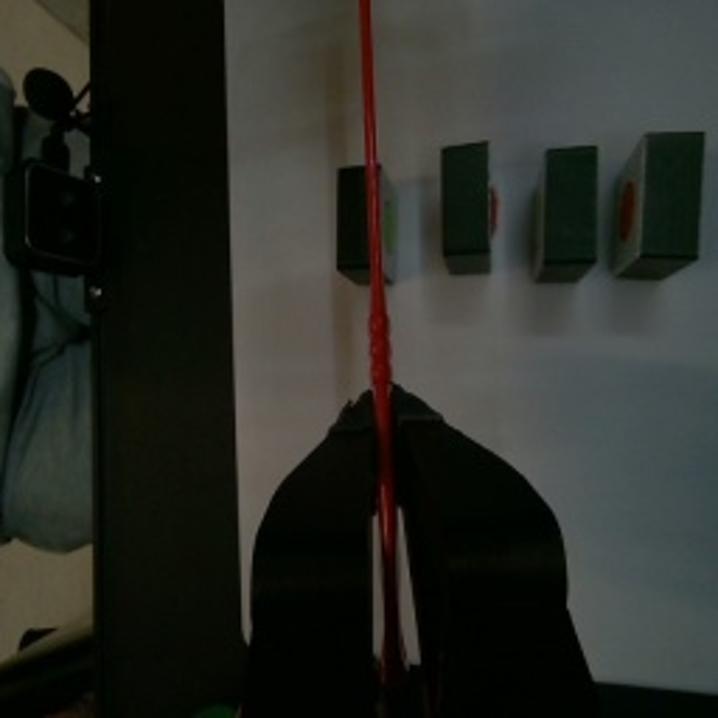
Prompt: Looking at this photo, what's the depth of the spot at pixel (x=346, y=444) (cm)? Don't use digits.
Response: Ten centimetres.

Prompt: I'd like to know the distance between the spot at pixel (x=607, y=685) and the spot at pixel (x=539, y=455). Use cm. Don't use digits.
Response: Eight centimetres.

Prompt: Hey, which is nearer the camera, the spot at pixel (x=525, y=248) or the spot at pixel (x=144, y=652)?
Response: The spot at pixel (x=525, y=248).

Prompt: Is the spot at pixel (x=607, y=685) less than 42 centimetres from the camera? (Y/N)
Response: Y.

Prompt: please estimate depth for the spot at pixel (x=539, y=455)
Use cm. Don't use digits.
Response: Twenty centimetres.

Prompt: What is the depth value of the spot at pixel (x=99, y=332) (cm)? Don't use digits.
Response: Twenty-seven centimetres.

Prompt: Roughly how far is the spot at pixel (x=99, y=332) from the spot at pixel (x=346, y=444) in the actual scene (cm)? Don't use digits.
Response: Twenty-three centimetres.

